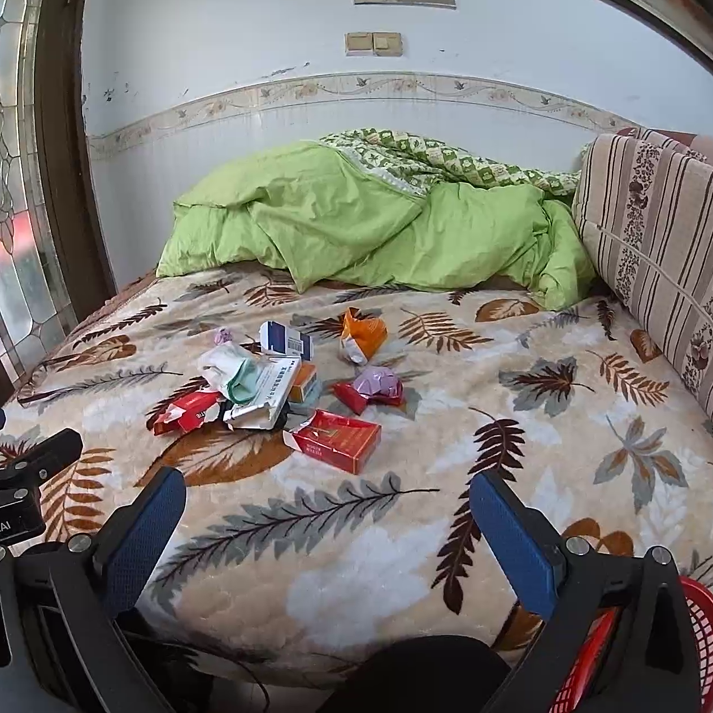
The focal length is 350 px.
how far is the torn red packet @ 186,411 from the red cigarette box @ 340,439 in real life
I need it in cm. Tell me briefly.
Roughly 16.2 centimetres.
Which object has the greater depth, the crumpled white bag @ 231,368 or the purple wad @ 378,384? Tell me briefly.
the purple wad
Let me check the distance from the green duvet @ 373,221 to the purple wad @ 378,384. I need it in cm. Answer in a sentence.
They're about 45.8 centimetres apart.
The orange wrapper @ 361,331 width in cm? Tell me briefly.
6.2 centimetres wide.
